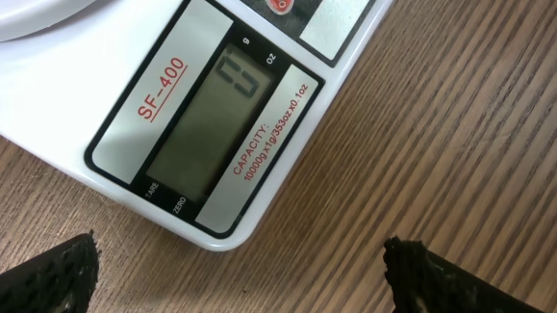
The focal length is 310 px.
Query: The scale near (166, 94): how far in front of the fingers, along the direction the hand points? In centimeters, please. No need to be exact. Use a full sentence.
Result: Only counting the approach direction, the scale near (166, 94) is forward of the fingertip plane by 3 cm.
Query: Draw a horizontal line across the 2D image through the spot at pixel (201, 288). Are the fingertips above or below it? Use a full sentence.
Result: In the 2D image, the fingertips are above the spot at pixel (201, 288).
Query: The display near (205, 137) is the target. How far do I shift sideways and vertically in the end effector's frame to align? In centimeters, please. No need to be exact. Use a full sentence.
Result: Aligning the claw with the display near (205, 137) in the tool frame takes 1 cm to the left and 3 cm up.
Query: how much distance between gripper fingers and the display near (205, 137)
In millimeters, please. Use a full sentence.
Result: The straight-line distance between the gripper tips and the display near (205, 137) is 40 mm.
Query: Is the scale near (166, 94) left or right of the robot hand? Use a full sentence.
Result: In this image, the scale near (166, 94) sits on the gripper's left.
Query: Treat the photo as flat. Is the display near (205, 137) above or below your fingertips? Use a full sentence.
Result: The display near (205, 137) appears above the fingertips in the photo.
